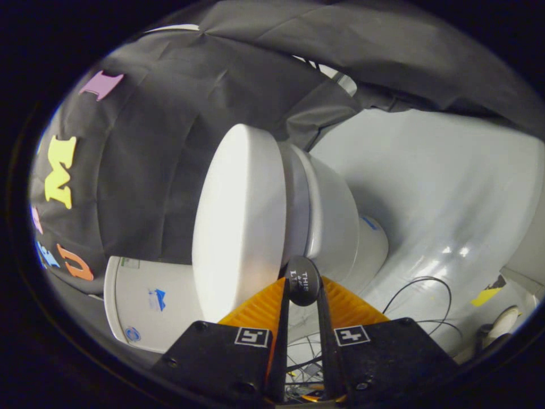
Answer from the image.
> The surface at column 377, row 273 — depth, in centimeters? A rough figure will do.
36
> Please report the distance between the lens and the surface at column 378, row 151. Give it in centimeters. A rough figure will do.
47
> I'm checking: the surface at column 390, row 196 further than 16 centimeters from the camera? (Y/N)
Y
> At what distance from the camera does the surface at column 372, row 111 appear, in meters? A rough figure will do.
0.53
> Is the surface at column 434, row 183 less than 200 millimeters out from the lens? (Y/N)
N
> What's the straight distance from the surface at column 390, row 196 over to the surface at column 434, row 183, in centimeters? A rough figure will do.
13
